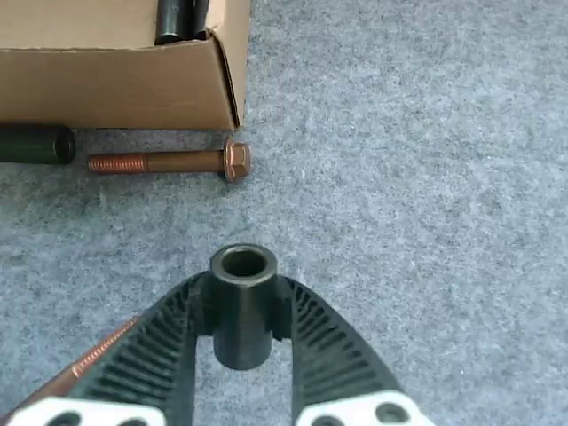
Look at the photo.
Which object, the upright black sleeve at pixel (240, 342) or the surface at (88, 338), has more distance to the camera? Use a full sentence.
Out of the upright black sleeve at pixel (240, 342) and the surface at (88, 338), the one further from the camera is the surface at (88, 338).
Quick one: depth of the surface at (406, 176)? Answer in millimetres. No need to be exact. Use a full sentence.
Looking through the camera, the surface at (406, 176) is about 187 millimeters away.
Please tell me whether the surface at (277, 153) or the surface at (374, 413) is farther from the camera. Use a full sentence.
Checking the surface at (277, 153) against the surface at (374, 413), the farther from the camera turns out to be the surface at (277, 153).
